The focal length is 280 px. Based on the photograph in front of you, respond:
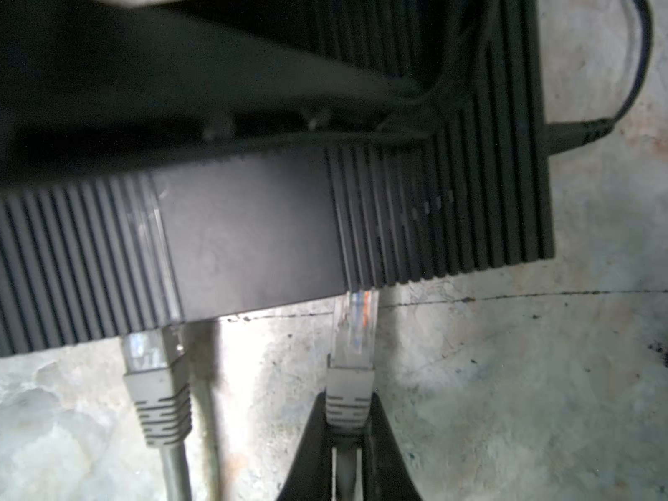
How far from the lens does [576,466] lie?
10.2 cm

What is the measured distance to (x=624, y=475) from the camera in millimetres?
102

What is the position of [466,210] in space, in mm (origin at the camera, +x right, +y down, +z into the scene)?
(29, -8, 61)

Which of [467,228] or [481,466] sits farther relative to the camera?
[481,466]

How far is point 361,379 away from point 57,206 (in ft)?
0.265

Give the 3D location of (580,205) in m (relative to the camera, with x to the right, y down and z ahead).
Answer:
(0.082, -0.014, 0.090)

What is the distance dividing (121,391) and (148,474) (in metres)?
0.030

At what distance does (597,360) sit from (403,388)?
0.070 metres

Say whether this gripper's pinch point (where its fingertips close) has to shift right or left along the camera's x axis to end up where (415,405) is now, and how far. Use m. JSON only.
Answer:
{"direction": "right", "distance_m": 0.025}

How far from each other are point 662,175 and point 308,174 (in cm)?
11.9

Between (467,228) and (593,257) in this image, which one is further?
(593,257)

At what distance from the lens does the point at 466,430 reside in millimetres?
100

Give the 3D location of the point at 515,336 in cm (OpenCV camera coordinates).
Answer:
(6.3, 2.8, 9.5)

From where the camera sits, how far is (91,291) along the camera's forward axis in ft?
0.217

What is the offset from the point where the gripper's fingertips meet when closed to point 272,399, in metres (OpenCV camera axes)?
(-0.024, -0.001, 0.003)

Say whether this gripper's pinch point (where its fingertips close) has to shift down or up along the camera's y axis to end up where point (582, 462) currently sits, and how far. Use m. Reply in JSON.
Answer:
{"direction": "down", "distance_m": 0.025}

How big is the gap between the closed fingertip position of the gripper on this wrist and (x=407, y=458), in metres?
0.032

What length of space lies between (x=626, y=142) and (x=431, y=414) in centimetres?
10.7

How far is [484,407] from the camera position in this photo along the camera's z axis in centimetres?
9.9

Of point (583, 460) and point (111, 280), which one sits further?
point (583, 460)

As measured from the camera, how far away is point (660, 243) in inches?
3.60

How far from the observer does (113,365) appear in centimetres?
9.7

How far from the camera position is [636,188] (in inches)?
3.51

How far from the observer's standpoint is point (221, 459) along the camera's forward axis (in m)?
0.101

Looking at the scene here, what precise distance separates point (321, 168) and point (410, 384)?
3.00 inches
